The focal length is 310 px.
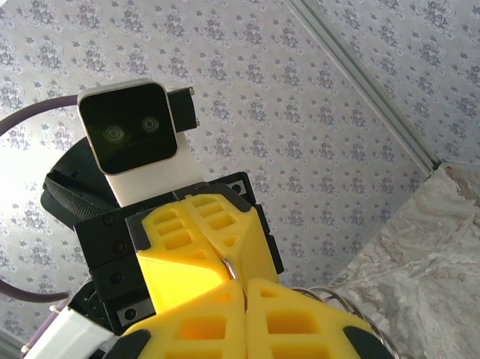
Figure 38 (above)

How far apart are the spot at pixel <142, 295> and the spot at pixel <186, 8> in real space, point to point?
Approximately 65.9cm.
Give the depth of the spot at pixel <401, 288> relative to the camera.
Approximately 60.5cm.
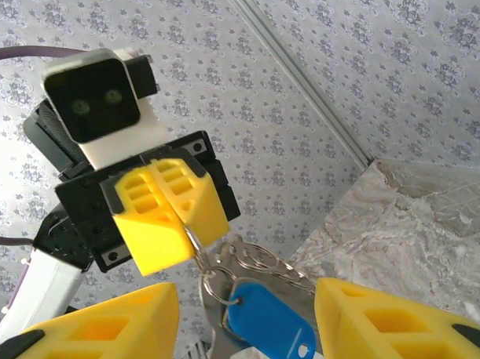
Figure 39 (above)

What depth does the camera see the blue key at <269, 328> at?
Approximately 13.2cm.
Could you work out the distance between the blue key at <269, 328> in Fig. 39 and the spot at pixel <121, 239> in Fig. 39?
Approximately 11.7cm.
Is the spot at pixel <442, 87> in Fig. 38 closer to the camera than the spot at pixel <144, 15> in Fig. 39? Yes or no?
Yes.
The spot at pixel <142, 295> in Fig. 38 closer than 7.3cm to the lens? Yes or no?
No.
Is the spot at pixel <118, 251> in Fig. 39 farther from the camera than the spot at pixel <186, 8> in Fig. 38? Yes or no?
No.
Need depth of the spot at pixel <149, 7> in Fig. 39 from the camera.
Approximately 71.7cm.
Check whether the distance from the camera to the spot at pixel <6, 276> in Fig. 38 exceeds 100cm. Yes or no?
No.
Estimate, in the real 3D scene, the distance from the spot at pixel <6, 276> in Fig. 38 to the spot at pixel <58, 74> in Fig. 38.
Approximately 46.4cm.
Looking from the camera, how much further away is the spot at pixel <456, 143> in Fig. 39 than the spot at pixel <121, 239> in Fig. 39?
Approximately 42.6cm.
